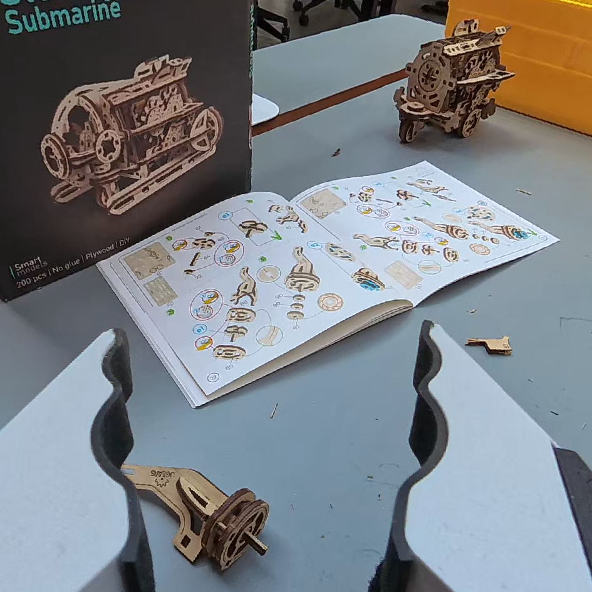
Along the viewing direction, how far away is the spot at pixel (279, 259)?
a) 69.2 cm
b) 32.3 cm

b)

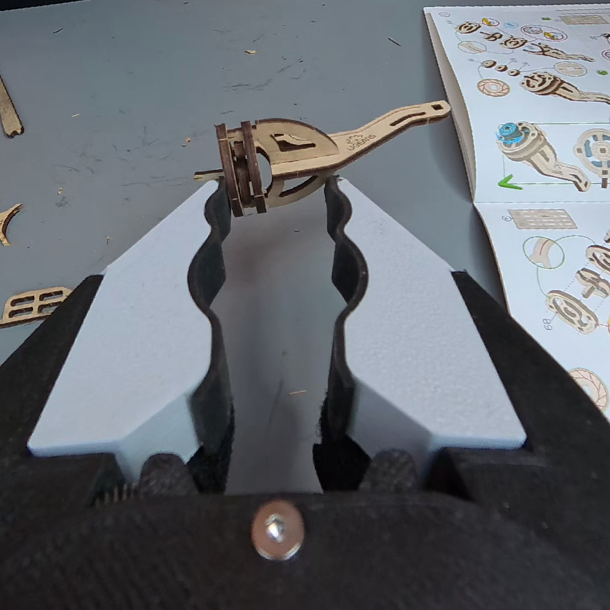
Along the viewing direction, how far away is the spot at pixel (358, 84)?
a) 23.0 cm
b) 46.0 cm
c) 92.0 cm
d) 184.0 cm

a)

